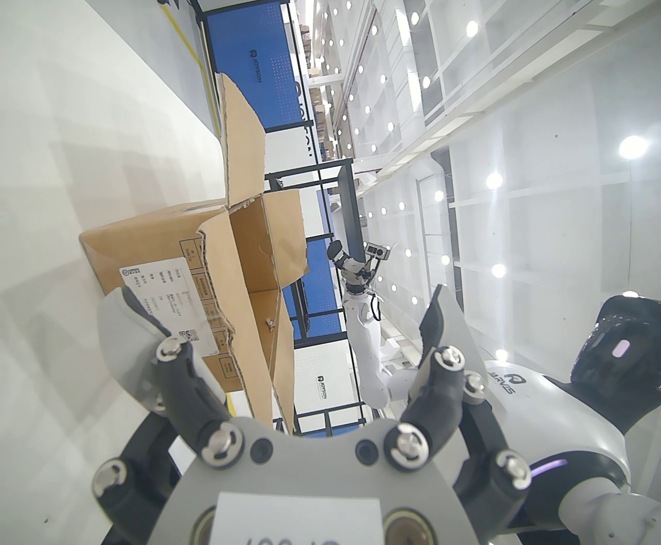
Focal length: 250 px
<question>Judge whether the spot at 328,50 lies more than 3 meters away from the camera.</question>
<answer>Yes.</answer>
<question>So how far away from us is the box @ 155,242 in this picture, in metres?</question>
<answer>0.24 meters.</answer>
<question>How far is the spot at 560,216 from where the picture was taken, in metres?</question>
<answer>3.39 meters.</answer>
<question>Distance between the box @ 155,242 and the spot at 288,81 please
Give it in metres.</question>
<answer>3.51 meters.</answer>
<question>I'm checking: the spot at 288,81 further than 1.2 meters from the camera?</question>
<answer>Yes.</answer>
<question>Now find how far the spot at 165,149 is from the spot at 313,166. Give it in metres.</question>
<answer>0.69 meters.</answer>
